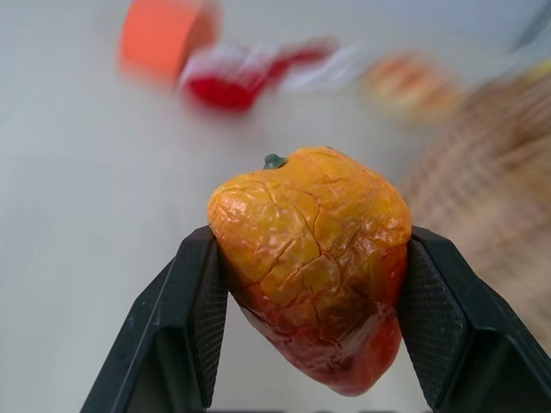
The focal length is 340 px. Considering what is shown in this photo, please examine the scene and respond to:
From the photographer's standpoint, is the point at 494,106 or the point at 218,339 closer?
the point at 218,339

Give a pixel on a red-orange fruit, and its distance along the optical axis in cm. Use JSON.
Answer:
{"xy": [315, 259], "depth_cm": 7.4}

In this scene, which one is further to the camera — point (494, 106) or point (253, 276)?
point (494, 106)

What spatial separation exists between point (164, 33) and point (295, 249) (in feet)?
0.869

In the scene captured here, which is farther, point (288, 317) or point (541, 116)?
point (541, 116)

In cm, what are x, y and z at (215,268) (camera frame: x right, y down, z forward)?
(-1.4, 1.4, 8.0)

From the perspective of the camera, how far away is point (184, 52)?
0.273 metres

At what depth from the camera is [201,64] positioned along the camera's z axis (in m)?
0.258

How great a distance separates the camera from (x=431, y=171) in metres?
0.173

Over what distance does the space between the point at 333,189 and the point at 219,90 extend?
208 millimetres

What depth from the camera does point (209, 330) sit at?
0.238 feet

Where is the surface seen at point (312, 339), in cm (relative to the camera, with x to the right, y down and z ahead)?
(0.8, 3.0, 7.7)

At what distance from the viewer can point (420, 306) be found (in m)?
0.075

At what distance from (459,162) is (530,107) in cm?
3.4

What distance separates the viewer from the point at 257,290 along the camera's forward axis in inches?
3.08

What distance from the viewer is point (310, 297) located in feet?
0.245

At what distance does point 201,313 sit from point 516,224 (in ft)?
0.404

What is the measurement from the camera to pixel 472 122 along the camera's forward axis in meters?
0.152
